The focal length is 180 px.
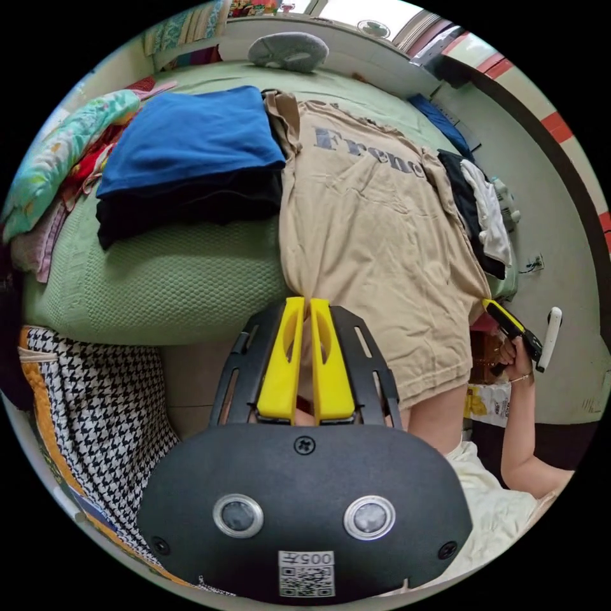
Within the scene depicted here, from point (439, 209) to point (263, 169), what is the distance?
0.43 meters

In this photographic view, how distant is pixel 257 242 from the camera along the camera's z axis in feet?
0.77

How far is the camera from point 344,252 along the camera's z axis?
0.828 feet

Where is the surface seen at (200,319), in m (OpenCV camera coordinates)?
(-0.151, 0.014, 0.224)

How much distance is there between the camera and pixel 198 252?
20.9cm

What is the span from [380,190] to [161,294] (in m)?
0.42

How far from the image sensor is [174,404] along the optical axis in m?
0.53

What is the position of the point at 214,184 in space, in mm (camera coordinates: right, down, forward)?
(-114, -152, 169)

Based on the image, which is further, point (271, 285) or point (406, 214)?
point (406, 214)

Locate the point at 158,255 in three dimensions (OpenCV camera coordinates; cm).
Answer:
(-21.0, -7.6, 19.0)

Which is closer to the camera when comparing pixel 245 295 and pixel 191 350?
pixel 245 295

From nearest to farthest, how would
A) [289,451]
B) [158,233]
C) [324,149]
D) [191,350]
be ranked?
1. [289,451]
2. [158,233]
3. [324,149]
4. [191,350]

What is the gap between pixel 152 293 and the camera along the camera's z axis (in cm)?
19.0

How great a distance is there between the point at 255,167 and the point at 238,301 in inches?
6.91

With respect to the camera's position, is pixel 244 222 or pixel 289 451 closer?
pixel 289 451

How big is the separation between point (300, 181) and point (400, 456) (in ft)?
1.07

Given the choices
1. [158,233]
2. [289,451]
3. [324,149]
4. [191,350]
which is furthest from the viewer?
[191,350]

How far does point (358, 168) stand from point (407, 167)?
0.617 ft

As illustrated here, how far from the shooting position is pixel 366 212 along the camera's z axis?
0.900 feet

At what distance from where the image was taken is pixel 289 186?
23.1 cm

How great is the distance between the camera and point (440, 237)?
1.052ft

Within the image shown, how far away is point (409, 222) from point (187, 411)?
3.043 ft

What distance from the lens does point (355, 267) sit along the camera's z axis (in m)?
0.26
